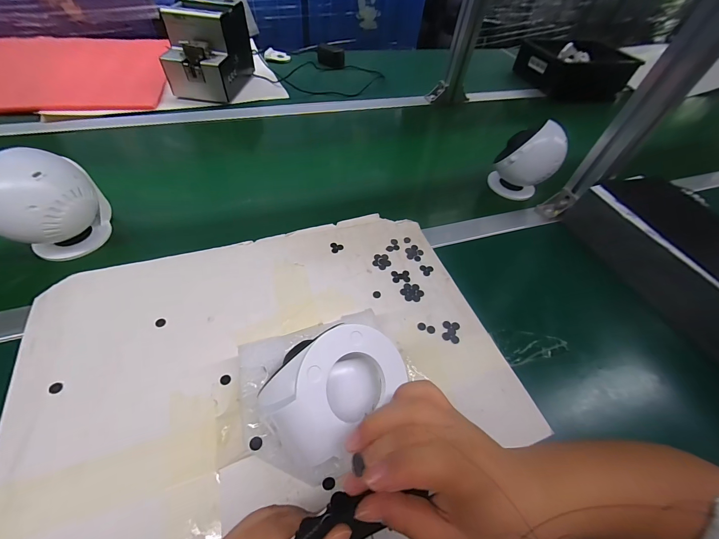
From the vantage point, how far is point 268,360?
298mm

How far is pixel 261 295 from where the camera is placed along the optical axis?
38.2 cm

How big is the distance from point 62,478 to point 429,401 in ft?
1.036

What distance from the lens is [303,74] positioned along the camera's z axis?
766 millimetres

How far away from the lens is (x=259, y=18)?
36.28 inches

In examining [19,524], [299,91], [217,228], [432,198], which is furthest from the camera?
[217,228]

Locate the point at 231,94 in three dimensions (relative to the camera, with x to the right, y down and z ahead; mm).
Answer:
(-285, -389, 677)

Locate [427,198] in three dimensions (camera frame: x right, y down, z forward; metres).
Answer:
(0.229, -0.239, 1.030)

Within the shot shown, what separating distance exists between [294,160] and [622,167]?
1022 mm

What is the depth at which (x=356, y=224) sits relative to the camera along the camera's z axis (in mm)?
469

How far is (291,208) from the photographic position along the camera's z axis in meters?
1.265

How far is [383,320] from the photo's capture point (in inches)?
14.76

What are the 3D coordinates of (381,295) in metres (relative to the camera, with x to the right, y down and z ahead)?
(0.029, 0.034, 0.401)

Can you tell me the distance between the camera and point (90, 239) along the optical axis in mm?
421

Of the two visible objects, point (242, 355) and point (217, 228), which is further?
point (217, 228)

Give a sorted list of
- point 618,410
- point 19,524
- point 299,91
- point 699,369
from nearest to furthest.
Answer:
1. point 19,524
2. point 618,410
3. point 699,369
4. point 299,91

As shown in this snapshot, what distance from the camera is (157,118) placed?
669mm

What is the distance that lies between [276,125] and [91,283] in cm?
92.0

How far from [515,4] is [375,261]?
4.600 feet

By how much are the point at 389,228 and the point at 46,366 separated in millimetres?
430

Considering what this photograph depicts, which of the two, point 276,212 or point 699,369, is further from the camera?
point 276,212

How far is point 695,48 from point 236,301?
615mm

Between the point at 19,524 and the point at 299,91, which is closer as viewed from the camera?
the point at 19,524
